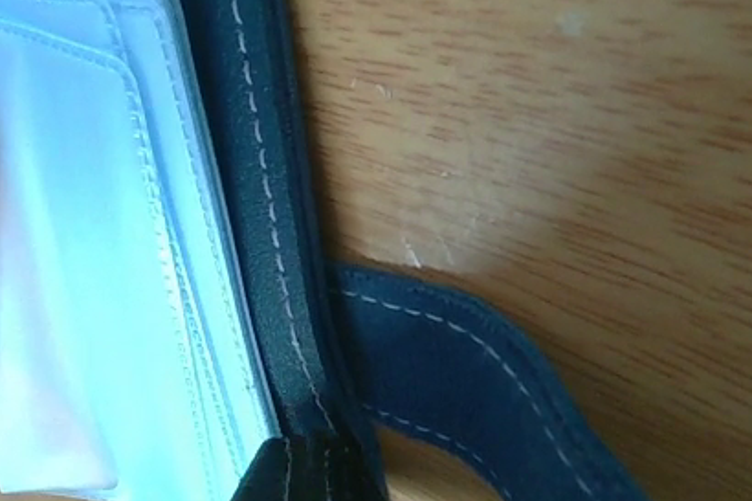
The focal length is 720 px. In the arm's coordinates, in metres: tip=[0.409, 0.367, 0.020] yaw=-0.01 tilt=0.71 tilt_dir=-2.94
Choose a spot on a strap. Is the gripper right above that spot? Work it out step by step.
Strap: at (444, 371)
Spot straight below the gripper: (335, 446)
Error right in the image ~ 0.016 m
Error up in the image ~ 0.026 m
Image right, in the arm's axes = (cos(yaw), sin(yaw)) = (cos(-0.01), sin(-0.01)) = (1.000, -0.010)
Image up, in the arm's axes = (-sin(yaw), cos(yaw)) = (0.010, 1.000)
Move = error right * image right + error up * image up = 0.016 * (1.000, -0.010) + 0.026 * (0.010, 1.000) = (0.016, 0.026) m
New position = tip + move = (0.409, 0.367) + (0.016, 0.026) = (0.425, 0.393) m
Distance to move = sqrt(0.016**2 + 0.026**2) = 0.031 m
Lined up (within 0.02 m)? 0.031 >= 0.02, so no
